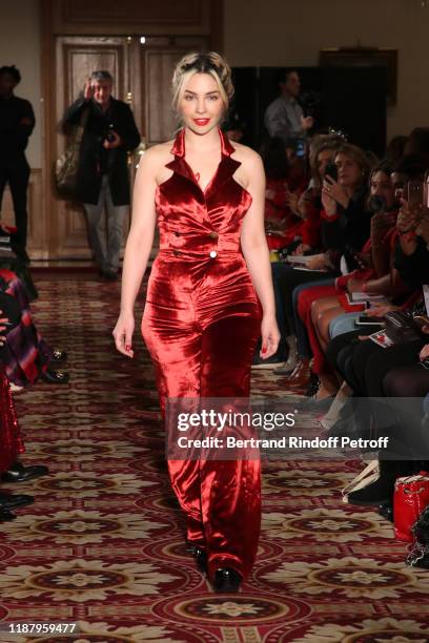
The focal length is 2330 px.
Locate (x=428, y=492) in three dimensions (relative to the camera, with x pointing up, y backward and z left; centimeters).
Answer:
(-60, -820, -75)

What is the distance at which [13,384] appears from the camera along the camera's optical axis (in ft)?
45.3

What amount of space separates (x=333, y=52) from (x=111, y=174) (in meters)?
3.70

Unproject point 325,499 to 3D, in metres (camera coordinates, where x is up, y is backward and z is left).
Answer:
(-0.72, -9.42, -0.45)

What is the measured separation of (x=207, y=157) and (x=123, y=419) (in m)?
4.84

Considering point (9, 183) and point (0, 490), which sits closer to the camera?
point (0, 490)

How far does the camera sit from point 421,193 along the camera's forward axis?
10.6 metres

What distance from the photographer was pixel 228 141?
25.1 feet

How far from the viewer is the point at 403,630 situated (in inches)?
261

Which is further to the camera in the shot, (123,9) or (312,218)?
(123,9)

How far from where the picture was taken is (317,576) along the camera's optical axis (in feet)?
24.9

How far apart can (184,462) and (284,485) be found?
231 centimetres

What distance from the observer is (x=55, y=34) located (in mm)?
26385

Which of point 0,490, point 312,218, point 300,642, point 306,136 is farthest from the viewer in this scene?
point 306,136

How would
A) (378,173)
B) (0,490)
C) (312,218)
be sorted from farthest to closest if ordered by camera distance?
(312,218) → (378,173) → (0,490)

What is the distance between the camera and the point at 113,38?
2656 centimetres

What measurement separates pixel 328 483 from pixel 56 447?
177 centimetres

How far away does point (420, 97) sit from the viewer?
27.2m

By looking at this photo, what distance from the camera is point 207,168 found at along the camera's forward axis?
24.8 feet

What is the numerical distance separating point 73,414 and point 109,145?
11.5m

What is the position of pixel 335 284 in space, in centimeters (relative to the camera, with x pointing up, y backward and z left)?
(21, -1309, -68)

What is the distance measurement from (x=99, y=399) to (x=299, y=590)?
604 centimetres

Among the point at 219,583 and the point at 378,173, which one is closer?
the point at 219,583
